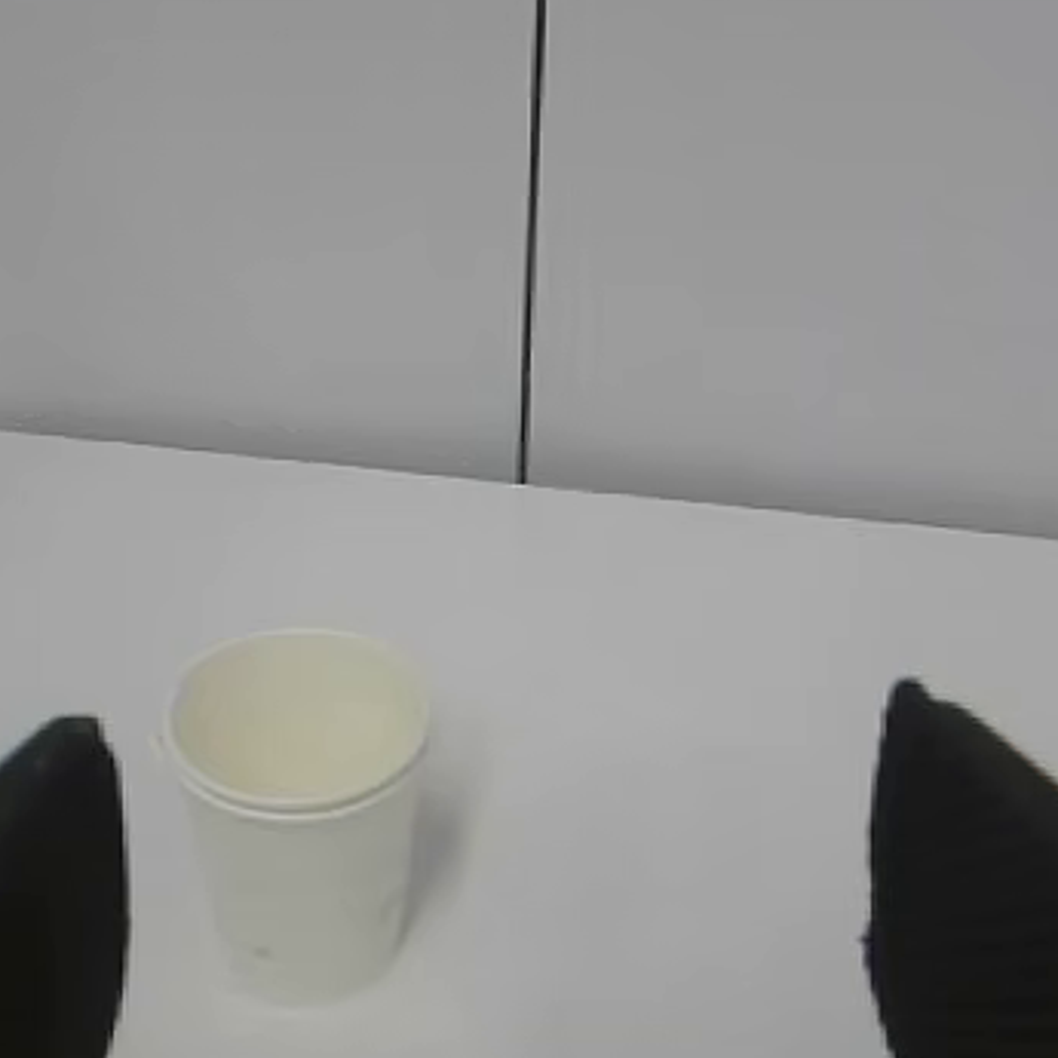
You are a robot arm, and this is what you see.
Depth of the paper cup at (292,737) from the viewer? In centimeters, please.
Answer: 45.4 centimeters
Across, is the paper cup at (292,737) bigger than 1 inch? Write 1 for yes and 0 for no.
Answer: 1
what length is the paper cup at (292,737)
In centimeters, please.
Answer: 10.5 centimeters
